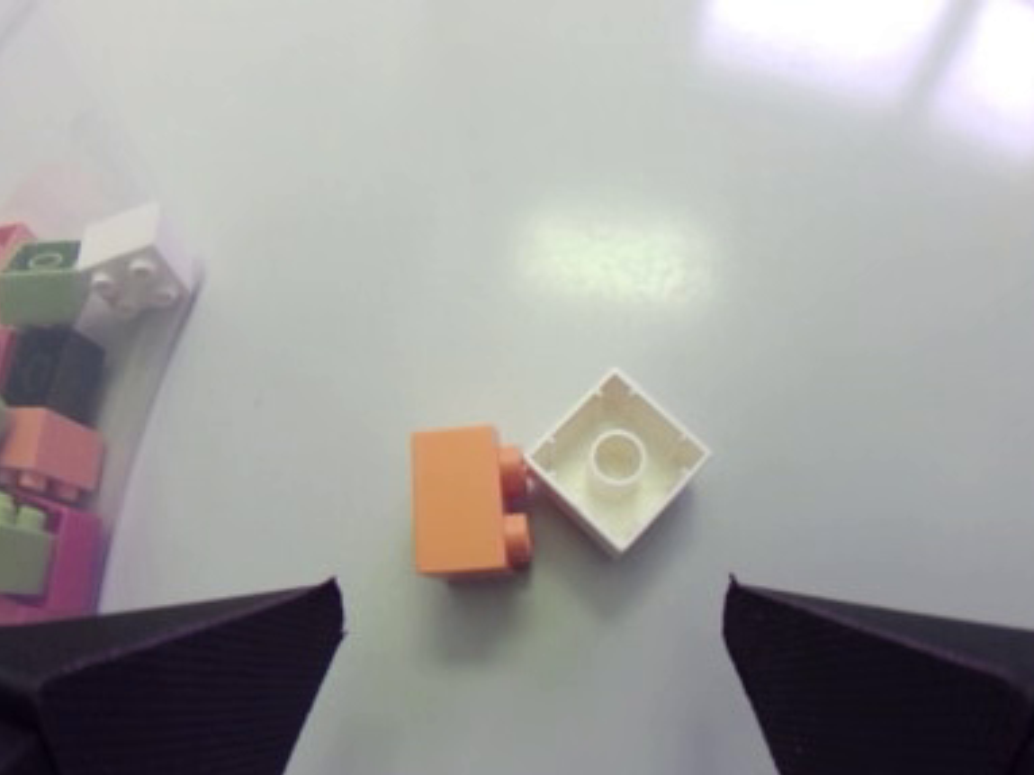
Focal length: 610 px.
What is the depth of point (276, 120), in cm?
20.9
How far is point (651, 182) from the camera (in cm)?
18.7
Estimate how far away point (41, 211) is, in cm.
21.1
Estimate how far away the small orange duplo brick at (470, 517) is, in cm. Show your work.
Real size ≈ 3.1 cm
Endpoints: (469, 427), (472, 573)
Size in pixels = √((472 - 469)² + (573 - 427)²) = 146 px
Depth = focal length × real size / size in pixels = 610 × 3.1 / 146 = 13.0 cm
